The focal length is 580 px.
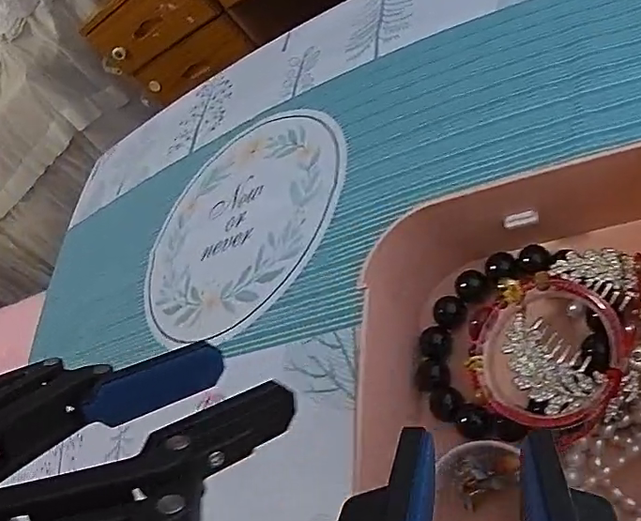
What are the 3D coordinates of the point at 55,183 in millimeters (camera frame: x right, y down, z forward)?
(-773, -227, 1528)

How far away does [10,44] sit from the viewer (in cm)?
123.4

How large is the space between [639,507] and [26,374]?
0.773ft

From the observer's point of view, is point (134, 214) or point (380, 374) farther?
point (134, 214)

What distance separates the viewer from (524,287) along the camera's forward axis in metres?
0.22

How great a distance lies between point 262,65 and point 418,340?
39.0 centimetres

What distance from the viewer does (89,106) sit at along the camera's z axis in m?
1.33

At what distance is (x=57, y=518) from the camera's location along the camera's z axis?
0.426ft

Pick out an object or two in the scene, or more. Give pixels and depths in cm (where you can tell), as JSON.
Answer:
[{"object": "silver hair comb", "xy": [555, 365], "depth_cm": 19.9}, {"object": "black bead bracelet", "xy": [439, 338]}]

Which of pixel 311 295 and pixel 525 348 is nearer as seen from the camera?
pixel 525 348

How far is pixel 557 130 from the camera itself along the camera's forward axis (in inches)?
11.12

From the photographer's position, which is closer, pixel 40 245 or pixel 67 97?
pixel 67 97

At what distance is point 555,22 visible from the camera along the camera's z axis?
33.1cm

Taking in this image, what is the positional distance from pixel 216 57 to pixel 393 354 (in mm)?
1120

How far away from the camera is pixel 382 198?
0.34 m

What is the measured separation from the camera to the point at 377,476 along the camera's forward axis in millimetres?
207

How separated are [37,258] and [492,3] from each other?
1897 millimetres

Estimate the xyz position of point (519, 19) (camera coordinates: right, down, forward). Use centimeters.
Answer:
(12.7, -16.9, 35.5)
